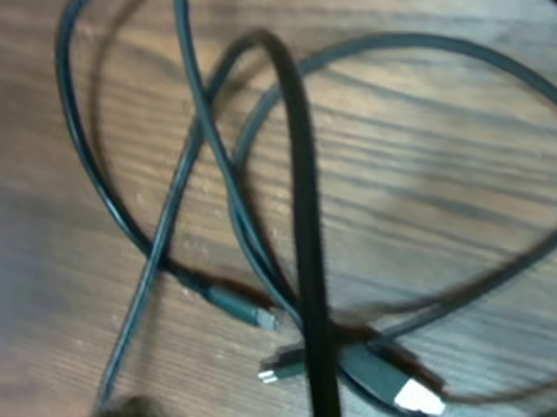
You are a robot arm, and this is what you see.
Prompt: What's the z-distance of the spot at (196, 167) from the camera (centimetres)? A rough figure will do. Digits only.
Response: 22

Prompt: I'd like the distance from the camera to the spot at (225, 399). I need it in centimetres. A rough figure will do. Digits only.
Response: 23

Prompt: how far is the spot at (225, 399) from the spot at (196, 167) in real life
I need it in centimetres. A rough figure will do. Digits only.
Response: 10

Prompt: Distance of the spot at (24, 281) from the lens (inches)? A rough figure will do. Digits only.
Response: 10

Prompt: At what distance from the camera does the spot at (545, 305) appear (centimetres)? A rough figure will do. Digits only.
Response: 17

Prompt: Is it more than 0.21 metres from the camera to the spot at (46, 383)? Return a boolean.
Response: true

